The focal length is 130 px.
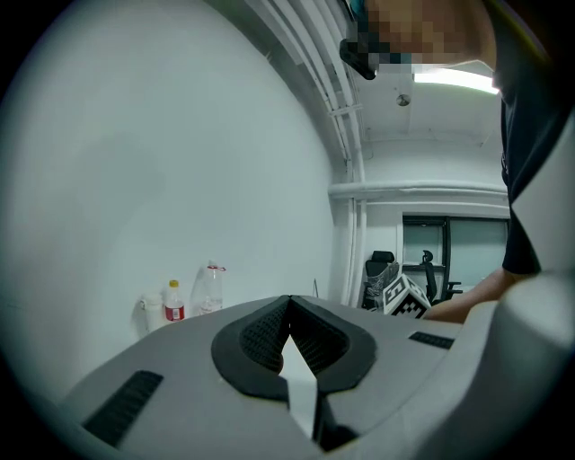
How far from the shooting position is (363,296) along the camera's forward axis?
165.4 centimetres

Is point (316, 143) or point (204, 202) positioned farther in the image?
point (316, 143)

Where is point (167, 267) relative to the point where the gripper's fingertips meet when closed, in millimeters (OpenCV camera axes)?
(-432, 82, 263)

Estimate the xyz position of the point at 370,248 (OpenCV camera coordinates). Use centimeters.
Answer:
(136.9, 32.6, 204.3)

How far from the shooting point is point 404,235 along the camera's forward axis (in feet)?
6.69

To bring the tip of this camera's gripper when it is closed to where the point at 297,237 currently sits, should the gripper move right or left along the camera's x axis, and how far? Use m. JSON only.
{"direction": "right", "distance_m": 0.078}

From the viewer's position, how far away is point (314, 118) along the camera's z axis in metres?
1.65

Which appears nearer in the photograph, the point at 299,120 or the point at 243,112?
the point at 243,112

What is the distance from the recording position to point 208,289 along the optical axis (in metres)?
0.47

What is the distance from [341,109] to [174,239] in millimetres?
2083

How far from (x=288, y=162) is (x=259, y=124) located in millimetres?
394

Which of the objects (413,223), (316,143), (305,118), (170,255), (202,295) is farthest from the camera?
(413,223)

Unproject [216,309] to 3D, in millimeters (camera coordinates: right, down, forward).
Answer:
(-271, 308, 437)

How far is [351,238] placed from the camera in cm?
206.2

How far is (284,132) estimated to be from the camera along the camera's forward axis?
101.0cm

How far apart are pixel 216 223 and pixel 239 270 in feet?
0.90

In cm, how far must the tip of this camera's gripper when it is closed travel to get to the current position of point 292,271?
108.0

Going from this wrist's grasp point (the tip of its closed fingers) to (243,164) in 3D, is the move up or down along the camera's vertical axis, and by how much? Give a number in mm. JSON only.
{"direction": "up", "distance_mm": 402}

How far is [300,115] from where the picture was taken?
1282 mm

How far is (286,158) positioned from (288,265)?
0.88m

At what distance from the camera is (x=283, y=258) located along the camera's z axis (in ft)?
3.35

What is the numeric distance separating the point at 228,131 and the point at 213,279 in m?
0.70

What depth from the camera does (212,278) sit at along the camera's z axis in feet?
1.53

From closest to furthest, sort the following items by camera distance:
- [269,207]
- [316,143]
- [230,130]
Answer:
[230,130] < [269,207] < [316,143]

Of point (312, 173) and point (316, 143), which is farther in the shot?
point (316, 143)

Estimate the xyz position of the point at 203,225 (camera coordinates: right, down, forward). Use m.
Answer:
(-0.349, -0.012, 0.504)

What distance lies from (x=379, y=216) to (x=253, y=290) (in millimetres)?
2270
